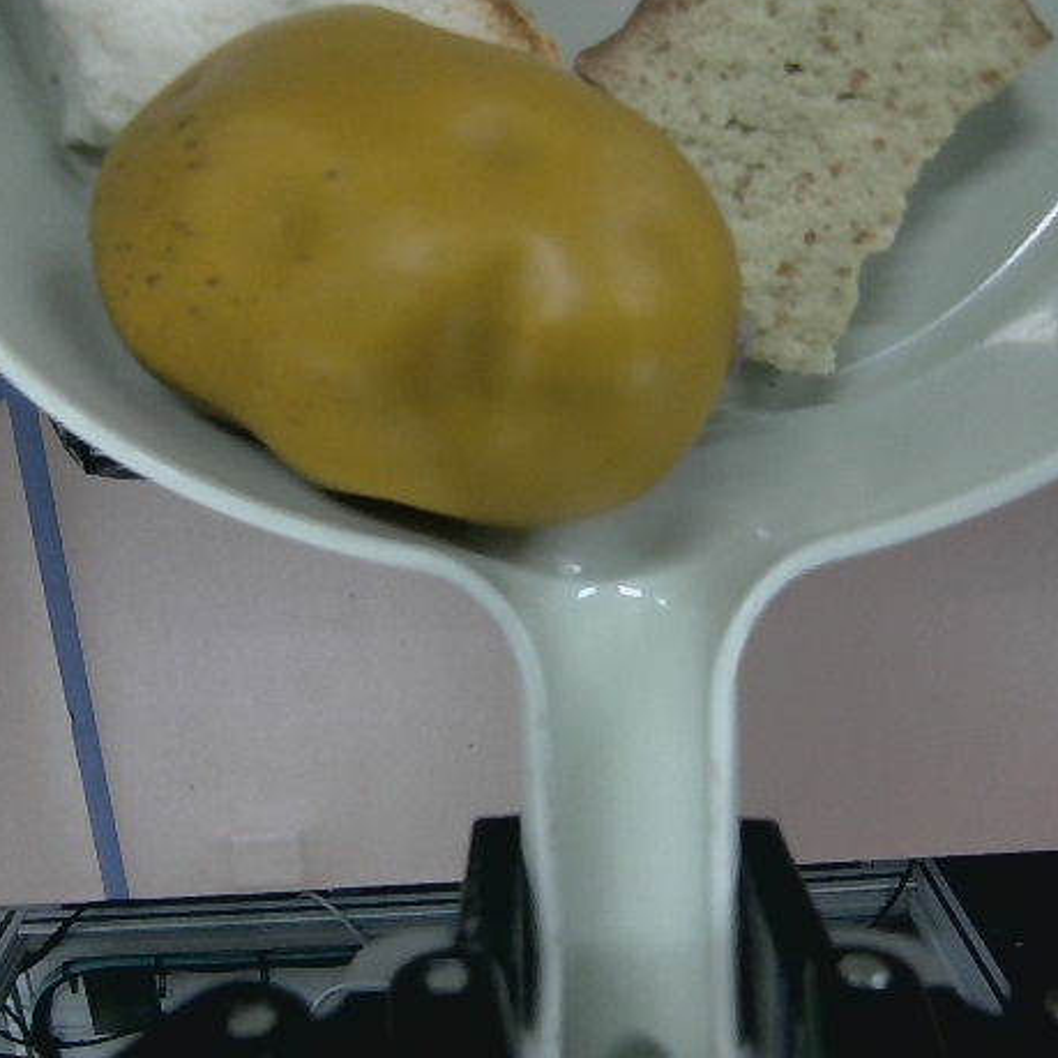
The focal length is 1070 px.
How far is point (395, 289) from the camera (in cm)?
14.4
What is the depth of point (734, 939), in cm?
14.3
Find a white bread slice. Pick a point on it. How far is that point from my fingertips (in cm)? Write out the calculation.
Where the fingertips would meet: pixel (627, 890), depth ≈ 16.0 cm
White bread slice: pixel (807, 77), depth ≈ 19.5 cm
Forward = object depth − fingertip depth = 19.5 − 16.0 = 3.5 cm
Right of the fingertips ≈ 3.5 cm
Down from the fingertips ≈ -13.5 cm
Distance = √(forward² + right² + down²) = √(3.5² + 3.5² + (-13.5)²) = 14.4 cm
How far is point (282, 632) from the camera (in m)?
0.435
